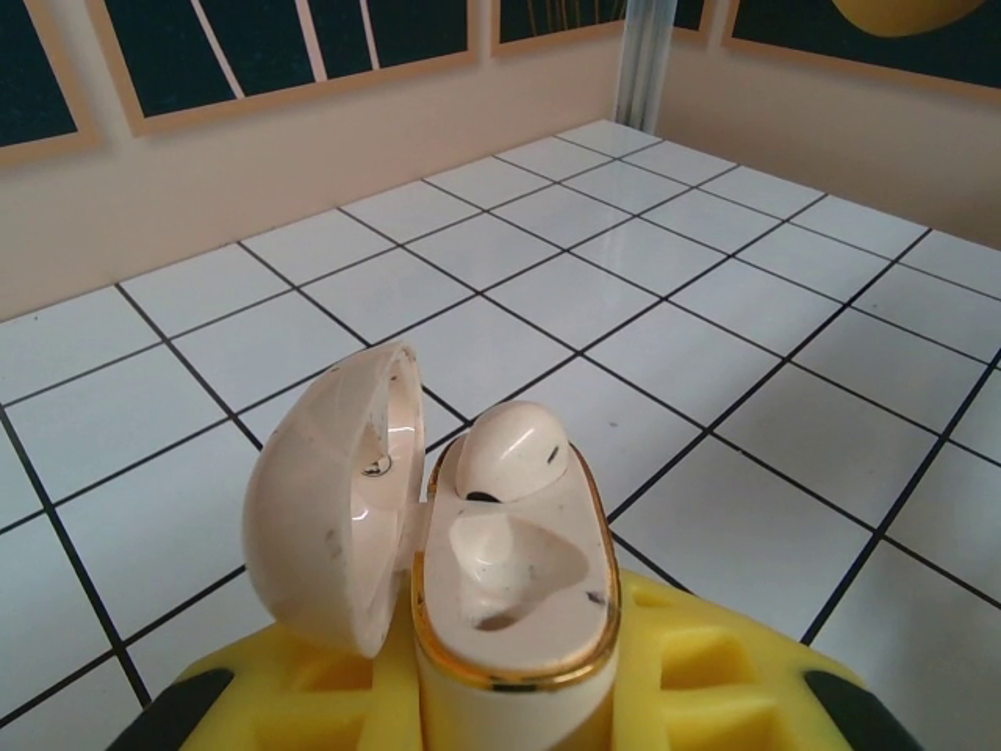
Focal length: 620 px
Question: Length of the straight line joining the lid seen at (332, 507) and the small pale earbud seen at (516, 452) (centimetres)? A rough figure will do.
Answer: Around 3 cm, point to point.

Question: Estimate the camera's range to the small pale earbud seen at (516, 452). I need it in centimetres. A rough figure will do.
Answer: Approximately 8 cm.

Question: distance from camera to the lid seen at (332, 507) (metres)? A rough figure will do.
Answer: Roughly 0.07 m from the viewpoint.

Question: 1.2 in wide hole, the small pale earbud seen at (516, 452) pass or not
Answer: yes

